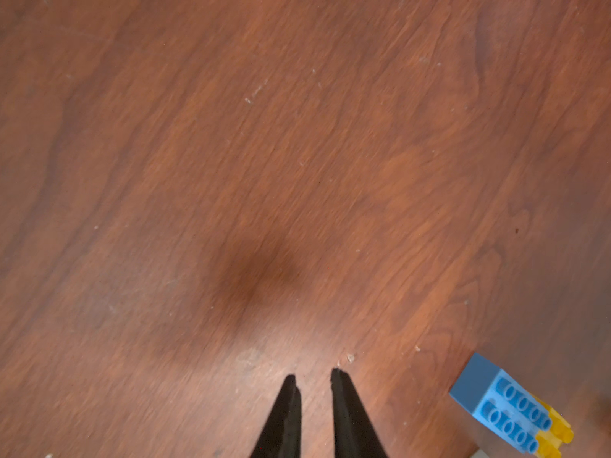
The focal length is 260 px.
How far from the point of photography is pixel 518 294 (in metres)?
0.164

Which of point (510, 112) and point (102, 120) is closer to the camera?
point (102, 120)

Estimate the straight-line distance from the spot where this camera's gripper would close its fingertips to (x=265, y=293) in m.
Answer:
0.043

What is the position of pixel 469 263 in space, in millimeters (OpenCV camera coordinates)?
(101, 20, 150)

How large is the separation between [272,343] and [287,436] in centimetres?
6.2

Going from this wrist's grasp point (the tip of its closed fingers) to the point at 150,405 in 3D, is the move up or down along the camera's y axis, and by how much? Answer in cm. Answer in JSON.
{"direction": "down", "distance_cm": 2.1}

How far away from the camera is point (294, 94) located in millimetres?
113

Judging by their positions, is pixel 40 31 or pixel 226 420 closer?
pixel 40 31

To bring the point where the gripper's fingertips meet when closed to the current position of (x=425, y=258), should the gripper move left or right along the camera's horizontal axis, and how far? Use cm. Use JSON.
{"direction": "right", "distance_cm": 6.3}

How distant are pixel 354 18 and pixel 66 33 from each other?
0.109m

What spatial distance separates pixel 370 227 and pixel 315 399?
9.0 cm

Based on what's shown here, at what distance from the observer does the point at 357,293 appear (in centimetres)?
13.3

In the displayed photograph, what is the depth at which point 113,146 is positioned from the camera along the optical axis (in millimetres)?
101

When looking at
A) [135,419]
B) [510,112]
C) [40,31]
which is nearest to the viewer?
[40,31]

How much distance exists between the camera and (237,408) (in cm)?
12.5

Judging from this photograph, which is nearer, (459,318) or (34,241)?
(34,241)

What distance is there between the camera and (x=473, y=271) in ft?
0.498

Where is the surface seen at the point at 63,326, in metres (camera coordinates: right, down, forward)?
(-0.093, 0.035, 0.104)

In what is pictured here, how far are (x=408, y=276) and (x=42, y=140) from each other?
6.52 inches

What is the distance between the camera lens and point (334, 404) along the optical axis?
0.084m

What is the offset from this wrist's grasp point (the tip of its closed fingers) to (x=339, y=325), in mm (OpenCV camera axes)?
(12, -4, 39)

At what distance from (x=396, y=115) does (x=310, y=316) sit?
0.340 feet

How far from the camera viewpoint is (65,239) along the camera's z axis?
0.101 meters

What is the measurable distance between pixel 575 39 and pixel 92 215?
0.271m

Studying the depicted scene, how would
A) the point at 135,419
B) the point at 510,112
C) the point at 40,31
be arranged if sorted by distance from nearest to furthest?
the point at 40,31
the point at 135,419
the point at 510,112

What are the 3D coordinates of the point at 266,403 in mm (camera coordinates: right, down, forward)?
(-19, 82, 128)

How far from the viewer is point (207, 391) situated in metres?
0.120
